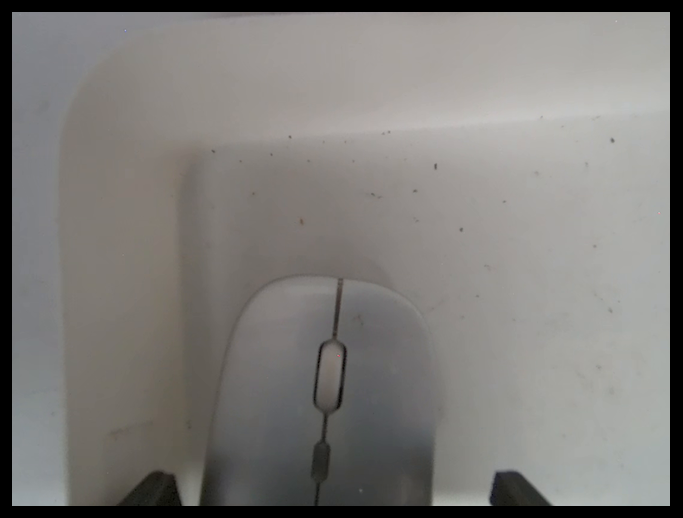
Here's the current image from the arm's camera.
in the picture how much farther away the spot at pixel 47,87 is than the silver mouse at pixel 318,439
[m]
approximately 0.030 metres
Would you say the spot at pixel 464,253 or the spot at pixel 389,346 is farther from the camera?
the spot at pixel 464,253
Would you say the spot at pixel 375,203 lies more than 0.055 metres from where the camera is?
yes
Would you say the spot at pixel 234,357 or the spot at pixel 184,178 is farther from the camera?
the spot at pixel 184,178
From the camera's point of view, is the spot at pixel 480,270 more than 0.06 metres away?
yes
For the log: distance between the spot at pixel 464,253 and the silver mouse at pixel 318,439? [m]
approximately 0.066 metres
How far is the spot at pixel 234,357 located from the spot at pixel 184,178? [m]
approximately 0.056 metres
